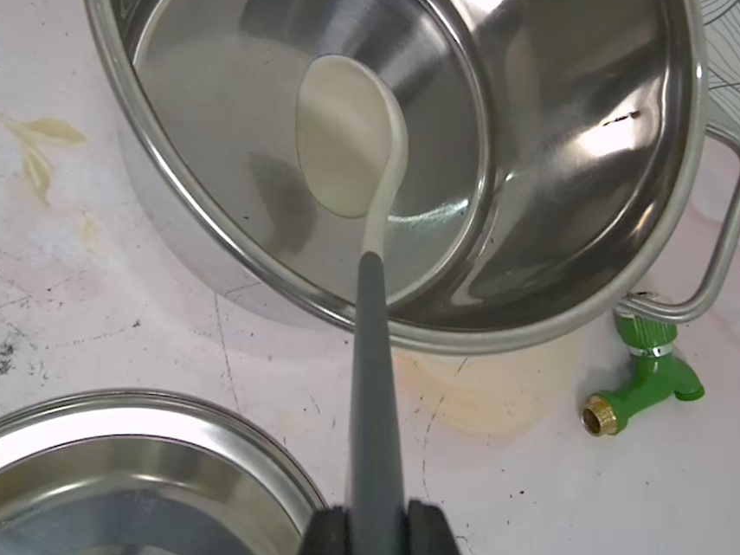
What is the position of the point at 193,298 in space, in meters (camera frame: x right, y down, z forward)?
(-0.099, 0.009, 0.331)

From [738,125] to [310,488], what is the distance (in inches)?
19.52

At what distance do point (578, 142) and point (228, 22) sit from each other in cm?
22.1

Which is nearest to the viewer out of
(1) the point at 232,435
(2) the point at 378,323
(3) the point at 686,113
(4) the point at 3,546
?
(2) the point at 378,323

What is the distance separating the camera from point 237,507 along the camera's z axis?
32.5 centimetres

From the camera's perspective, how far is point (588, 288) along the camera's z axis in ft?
0.766

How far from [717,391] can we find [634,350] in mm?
104

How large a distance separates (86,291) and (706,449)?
452 mm

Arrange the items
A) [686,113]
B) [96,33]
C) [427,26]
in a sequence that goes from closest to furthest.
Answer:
1. [96,33]
2. [686,113]
3. [427,26]

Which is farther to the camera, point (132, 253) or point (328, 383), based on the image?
point (328, 383)

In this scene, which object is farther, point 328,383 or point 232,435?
point 328,383

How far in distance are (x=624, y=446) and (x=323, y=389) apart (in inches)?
9.11

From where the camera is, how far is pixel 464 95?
403mm

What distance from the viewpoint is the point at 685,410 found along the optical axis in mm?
460

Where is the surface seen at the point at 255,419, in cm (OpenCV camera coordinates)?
(-6.5, 7.3, 34.0)

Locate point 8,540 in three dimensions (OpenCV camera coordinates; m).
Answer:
(-0.168, 0.112, 0.284)

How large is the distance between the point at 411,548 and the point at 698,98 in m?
0.247

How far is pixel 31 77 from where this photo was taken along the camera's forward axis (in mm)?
307

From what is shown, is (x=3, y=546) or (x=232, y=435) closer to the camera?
(x=3, y=546)

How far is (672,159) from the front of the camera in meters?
0.257

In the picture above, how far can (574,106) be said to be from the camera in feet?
1.094

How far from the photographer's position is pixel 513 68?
1.237ft

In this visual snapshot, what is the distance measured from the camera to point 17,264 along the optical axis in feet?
0.982
